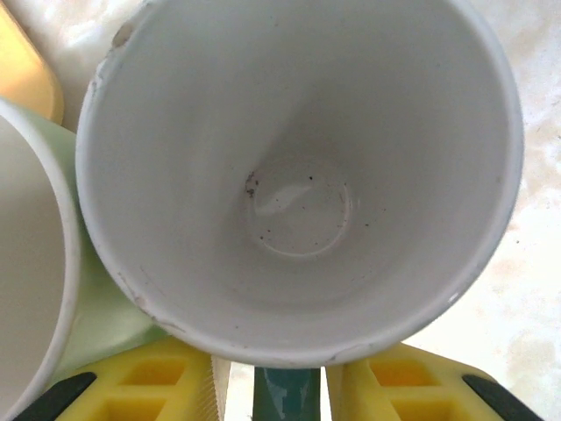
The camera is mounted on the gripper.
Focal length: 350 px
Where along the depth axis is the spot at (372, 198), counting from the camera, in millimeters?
About 118 mm from the camera.
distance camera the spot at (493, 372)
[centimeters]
That's 15.3 cm.
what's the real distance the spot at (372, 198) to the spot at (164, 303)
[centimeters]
8.0 cm
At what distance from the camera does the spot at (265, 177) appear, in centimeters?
Roughly 14.9 cm.
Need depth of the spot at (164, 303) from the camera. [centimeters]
The depth is 6.2 cm.
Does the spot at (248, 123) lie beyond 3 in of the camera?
yes
